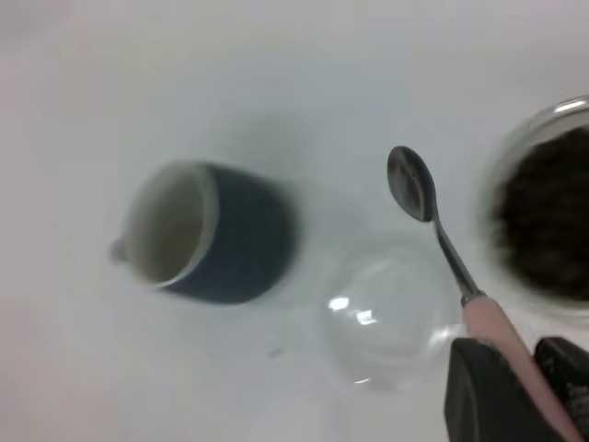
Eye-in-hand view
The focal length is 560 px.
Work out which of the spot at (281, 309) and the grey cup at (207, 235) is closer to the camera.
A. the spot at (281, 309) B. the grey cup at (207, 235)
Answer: B
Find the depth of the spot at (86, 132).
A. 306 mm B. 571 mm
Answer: B
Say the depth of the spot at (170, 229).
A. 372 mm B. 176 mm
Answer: A
